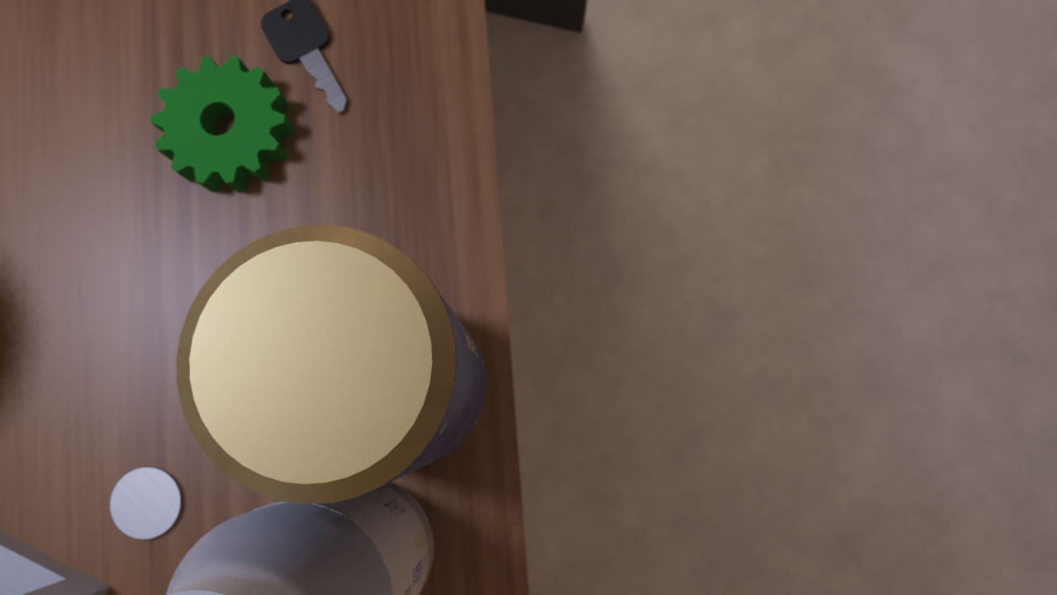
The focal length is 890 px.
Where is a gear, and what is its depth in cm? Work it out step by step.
Location: (201, 116)
Opposite edges: (178, 173), (267, 75)
Size in pixels = sqrt((267 - 178)**2 + (173 - 75)**2) = 132 px
Real size ~ 4.4 cm
Depth = focal length * real size / size in pixels = 890 * 4.4 / 132 = 29.7 cm
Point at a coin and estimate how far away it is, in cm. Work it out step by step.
Location: (146, 502)
Opposite edges: (110, 503), (182, 503)
Size in pixels = 182 - 110 = 72 px
Real size ~ 2.3 cm
Depth = focal length * real size / size in pixels = 890 * 2.3 / 72 = 28.4 cm
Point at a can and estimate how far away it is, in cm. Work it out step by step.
Location: (325, 366)
Opposite edges: (189, 426), (445, 301)
Size in pixels = sqrt((445 - 189)**2 + (426 - 301)**2) = 285 px
Real size ~ 5.3 cm
Depth = focal length * real size / size in pixels = 890 * 5.3 / 285 = 16.6 cm
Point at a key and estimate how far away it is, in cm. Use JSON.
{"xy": [303, 45], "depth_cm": 31.1}
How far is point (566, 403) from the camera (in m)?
1.100
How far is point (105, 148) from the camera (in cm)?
30.9
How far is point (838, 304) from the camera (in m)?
1.116
